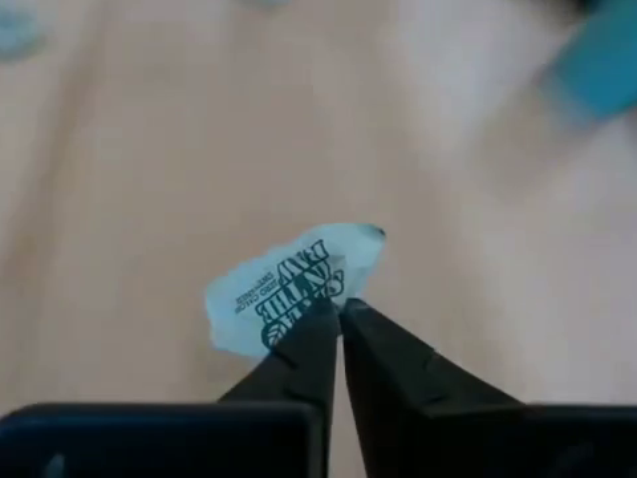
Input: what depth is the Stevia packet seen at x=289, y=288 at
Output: Approximately 5 in.
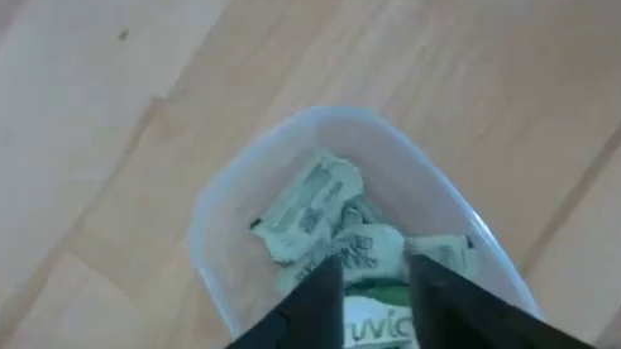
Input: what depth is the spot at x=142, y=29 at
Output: Approximately 8 in.
